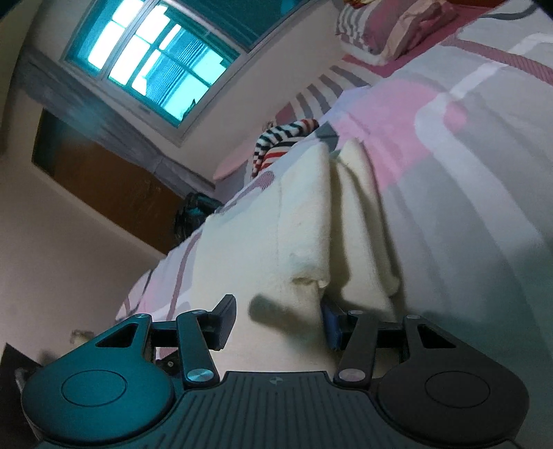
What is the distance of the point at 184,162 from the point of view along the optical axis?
191.6cm

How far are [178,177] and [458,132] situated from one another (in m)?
1.976

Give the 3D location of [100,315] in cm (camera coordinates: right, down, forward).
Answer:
(-158.9, 69.6, 181.4)

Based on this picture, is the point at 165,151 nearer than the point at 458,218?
No

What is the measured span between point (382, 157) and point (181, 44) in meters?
1.948

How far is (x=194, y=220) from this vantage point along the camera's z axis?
2.968ft

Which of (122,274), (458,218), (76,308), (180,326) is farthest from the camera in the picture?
(122,274)

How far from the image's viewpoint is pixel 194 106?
5.477 ft

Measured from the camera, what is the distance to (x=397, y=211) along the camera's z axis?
0.163 metres

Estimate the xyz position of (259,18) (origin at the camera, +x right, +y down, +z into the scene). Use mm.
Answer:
(-123, -1478, 1254)

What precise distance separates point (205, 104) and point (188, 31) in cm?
61.3

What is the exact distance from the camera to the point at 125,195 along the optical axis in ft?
6.785

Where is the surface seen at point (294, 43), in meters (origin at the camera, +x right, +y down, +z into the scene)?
(0.109, -1.285, 1.330)

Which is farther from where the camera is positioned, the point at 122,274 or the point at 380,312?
the point at 122,274

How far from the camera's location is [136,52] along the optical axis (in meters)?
1.347

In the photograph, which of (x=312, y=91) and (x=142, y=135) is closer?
(x=312, y=91)

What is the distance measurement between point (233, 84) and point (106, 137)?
3.463 feet

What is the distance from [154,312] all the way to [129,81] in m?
1.993

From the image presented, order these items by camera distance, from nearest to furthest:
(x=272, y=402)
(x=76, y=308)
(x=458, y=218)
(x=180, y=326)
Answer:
(x=272, y=402) → (x=180, y=326) → (x=458, y=218) → (x=76, y=308)

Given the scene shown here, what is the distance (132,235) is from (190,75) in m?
1.698

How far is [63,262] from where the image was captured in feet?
5.686

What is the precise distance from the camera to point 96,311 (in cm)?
180.2

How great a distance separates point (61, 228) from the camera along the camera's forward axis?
1.839 meters
